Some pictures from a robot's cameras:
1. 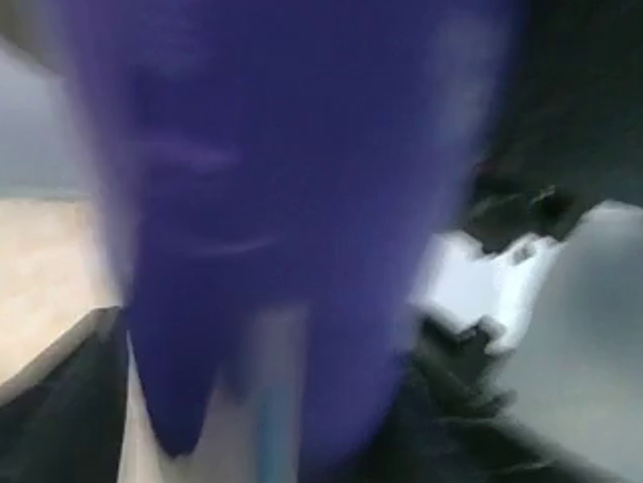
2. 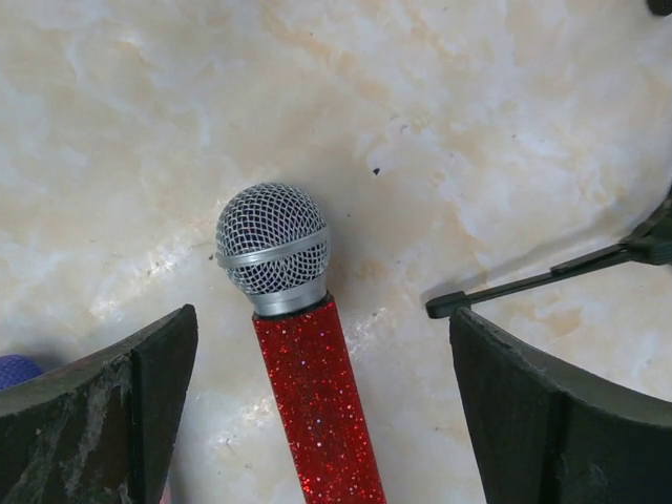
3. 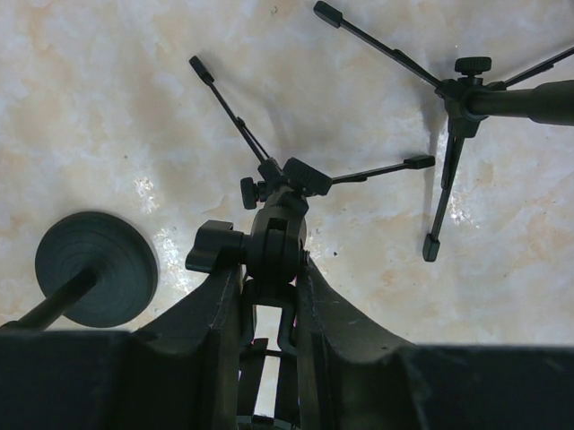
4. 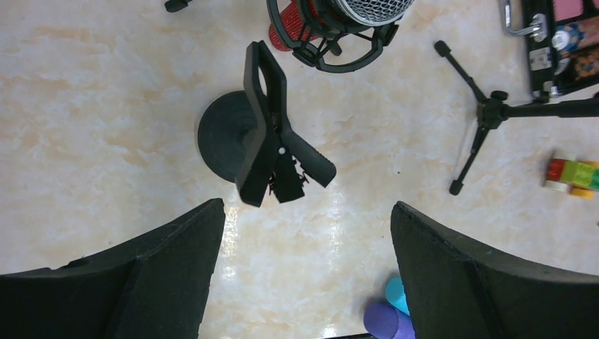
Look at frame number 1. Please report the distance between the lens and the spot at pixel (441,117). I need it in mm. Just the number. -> 68
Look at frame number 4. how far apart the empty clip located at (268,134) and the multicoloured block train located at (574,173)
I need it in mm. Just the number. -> 525
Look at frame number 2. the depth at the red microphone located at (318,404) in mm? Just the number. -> 199
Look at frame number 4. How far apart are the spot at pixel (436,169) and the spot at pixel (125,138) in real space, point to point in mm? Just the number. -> 406
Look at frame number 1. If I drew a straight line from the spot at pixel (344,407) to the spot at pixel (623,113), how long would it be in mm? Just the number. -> 48
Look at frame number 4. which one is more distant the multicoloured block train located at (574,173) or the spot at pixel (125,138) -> multicoloured block train located at (574,173)
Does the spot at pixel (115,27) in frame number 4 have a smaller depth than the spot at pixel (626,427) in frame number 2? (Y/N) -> N
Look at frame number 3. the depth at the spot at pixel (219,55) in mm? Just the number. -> 294
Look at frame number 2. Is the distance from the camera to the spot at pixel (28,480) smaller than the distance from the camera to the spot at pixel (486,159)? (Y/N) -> Y
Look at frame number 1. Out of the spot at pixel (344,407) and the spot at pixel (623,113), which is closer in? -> spot at pixel (623,113)
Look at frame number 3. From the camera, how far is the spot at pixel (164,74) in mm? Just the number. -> 299
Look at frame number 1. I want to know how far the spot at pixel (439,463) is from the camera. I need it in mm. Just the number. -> 86
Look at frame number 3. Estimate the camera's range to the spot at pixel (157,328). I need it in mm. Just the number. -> 79
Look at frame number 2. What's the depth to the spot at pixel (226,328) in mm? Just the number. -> 232
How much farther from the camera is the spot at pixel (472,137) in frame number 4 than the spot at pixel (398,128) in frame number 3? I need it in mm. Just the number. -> 148
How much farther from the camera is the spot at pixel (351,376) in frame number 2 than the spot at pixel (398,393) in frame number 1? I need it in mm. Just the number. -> 101
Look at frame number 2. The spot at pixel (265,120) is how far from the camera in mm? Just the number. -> 222
